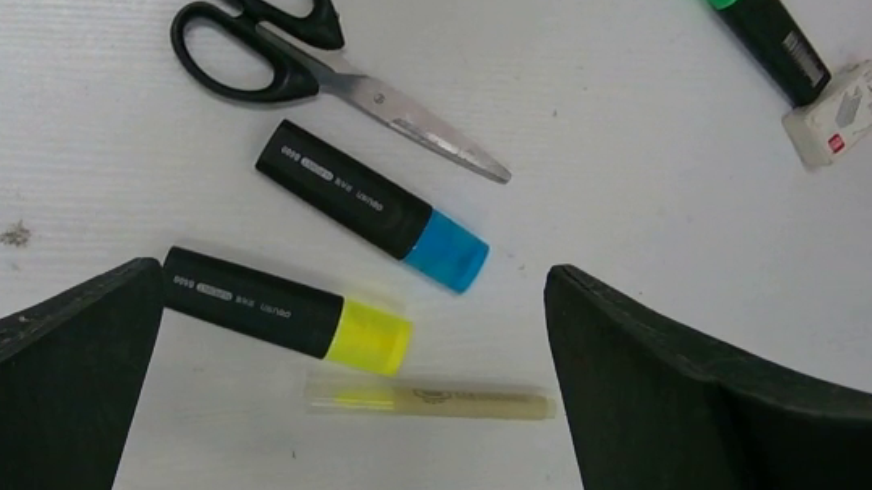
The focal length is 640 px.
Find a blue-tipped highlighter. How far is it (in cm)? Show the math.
Location: (400, 223)
Endpoints: (269, 141), (478, 272)
Span in pixels = sqrt((478 - 269)^2 + (272 - 141)^2) = 247 px
Actual span: about 10.5 cm
Distance from the camera = focal length * actual span / span in pixels = 640 * 10.5 / 247 = 27.2 cm
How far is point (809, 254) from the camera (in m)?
0.339
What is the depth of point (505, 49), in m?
0.286
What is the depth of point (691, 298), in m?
0.321
